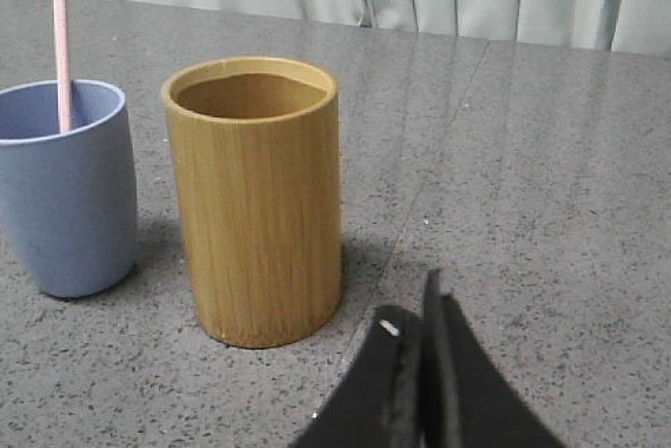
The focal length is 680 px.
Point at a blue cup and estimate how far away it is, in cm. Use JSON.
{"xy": [61, 190], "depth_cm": 34.1}
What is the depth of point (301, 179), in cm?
31.6
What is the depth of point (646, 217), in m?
0.47
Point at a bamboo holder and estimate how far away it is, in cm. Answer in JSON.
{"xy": [251, 120], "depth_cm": 29.2}
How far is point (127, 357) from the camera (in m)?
0.35
